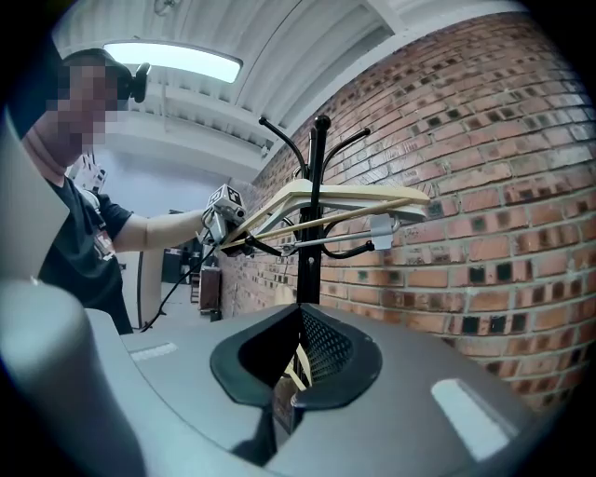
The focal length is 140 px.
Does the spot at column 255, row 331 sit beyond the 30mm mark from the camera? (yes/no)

Yes

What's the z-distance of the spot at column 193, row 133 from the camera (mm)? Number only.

1195

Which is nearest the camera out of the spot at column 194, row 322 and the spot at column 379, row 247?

spot at column 379, row 247

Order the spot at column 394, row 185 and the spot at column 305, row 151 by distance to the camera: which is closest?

spot at column 394, row 185

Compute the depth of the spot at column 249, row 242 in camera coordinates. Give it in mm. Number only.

250

